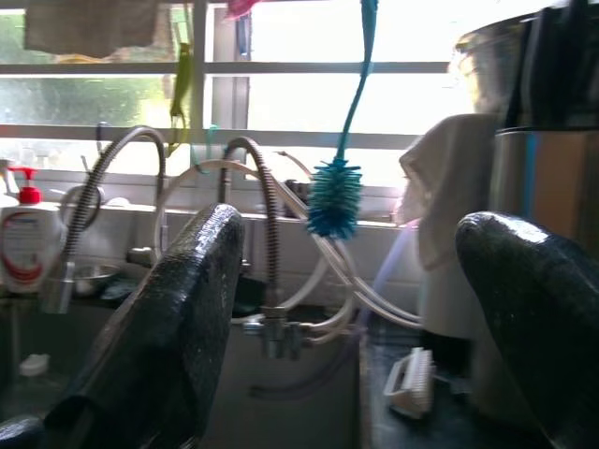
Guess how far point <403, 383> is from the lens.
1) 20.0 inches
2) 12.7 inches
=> 2) 12.7 inches
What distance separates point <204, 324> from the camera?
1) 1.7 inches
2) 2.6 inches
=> 2) 2.6 inches
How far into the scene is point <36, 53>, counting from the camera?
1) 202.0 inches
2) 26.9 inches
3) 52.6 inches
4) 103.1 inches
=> 2) 26.9 inches
